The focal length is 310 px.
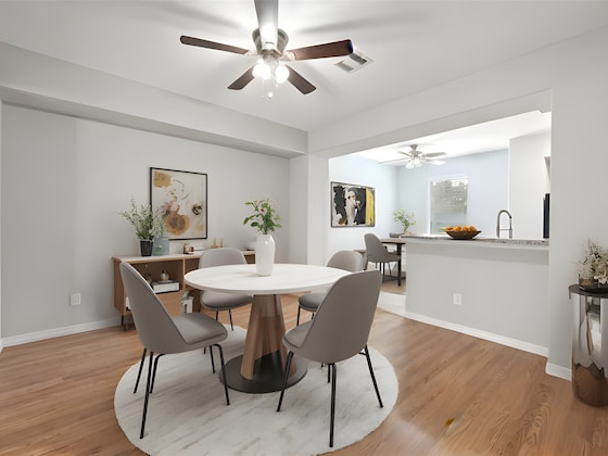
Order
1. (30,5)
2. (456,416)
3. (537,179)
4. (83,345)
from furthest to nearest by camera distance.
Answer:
(537,179) → (83,345) → (30,5) → (456,416)

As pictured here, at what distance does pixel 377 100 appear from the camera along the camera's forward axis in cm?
354

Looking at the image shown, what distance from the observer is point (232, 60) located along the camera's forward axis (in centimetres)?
274

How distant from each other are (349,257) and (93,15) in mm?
2644

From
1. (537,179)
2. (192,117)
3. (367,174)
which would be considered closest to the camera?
(192,117)

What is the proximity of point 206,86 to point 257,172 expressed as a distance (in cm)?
166

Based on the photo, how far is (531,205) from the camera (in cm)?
514

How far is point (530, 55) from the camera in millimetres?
2485

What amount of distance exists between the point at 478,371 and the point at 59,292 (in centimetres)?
392

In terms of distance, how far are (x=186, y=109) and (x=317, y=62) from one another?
1.66 meters

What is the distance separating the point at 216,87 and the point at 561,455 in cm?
383

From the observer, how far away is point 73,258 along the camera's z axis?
10.9ft

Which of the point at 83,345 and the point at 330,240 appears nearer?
the point at 83,345

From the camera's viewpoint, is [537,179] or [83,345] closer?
[83,345]

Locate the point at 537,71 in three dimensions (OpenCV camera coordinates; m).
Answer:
(1.87, -1.26, 2.44)

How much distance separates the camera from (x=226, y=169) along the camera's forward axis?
4472 millimetres

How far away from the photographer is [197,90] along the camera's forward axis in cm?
338

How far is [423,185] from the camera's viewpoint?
24.5 ft

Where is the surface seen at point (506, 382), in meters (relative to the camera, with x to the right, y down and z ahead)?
(1.45, 1.10, 2.19)

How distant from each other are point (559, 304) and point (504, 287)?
0.60 m

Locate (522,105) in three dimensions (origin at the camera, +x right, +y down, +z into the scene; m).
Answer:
(1.96, -1.09, 2.74)

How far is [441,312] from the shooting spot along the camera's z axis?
11.1 feet

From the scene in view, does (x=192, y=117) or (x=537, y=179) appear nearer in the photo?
(x=192, y=117)
